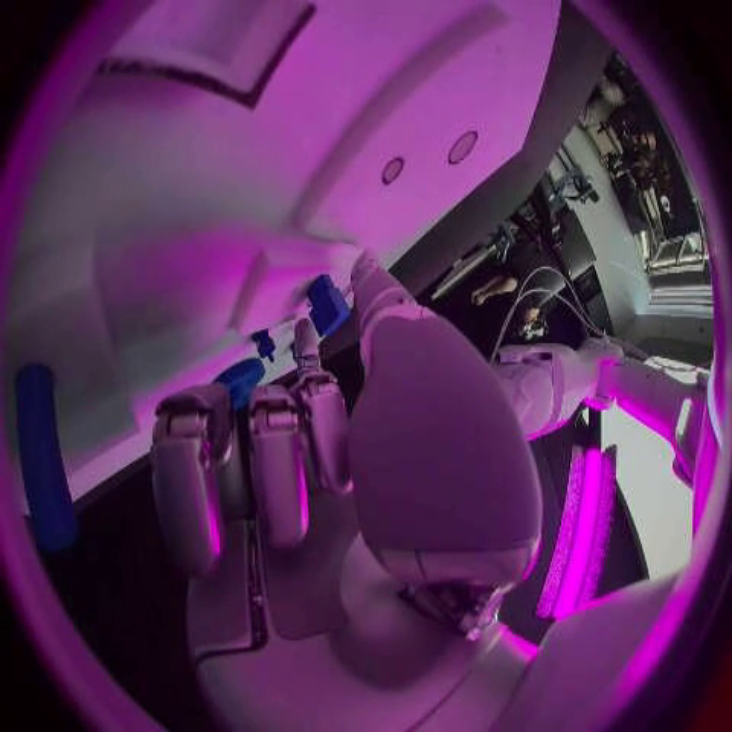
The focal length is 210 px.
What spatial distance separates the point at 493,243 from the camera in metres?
1.157

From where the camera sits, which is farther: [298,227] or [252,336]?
[252,336]

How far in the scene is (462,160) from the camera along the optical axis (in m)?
0.093

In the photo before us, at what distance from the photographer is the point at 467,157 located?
3.64 inches

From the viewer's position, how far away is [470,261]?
1.321 metres

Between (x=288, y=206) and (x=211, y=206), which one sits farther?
(x=288, y=206)

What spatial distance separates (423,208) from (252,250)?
0.118 m

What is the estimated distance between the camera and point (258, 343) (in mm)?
144

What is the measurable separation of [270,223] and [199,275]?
0.112 feet

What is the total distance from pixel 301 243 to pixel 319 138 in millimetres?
43

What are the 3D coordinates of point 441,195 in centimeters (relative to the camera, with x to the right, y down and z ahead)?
(6.0, -10.2, 12.6)

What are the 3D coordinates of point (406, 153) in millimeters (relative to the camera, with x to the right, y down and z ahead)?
(20, -74, 69)

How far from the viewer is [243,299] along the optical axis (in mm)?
95

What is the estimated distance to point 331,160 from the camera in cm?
6.2

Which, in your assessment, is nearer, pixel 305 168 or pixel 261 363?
pixel 305 168

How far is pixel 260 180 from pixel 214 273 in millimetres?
38

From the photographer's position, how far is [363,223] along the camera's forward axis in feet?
0.337

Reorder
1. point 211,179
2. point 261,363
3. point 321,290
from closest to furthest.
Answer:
point 211,179 → point 321,290 → point 261,363

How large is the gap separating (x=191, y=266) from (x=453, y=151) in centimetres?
13.2

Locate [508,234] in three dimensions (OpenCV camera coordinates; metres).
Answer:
(0.854, -0.611, 0.906)

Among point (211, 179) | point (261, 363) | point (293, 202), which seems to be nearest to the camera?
point (211, 179)

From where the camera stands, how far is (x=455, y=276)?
1.458 meters

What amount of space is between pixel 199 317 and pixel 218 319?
1.4cm
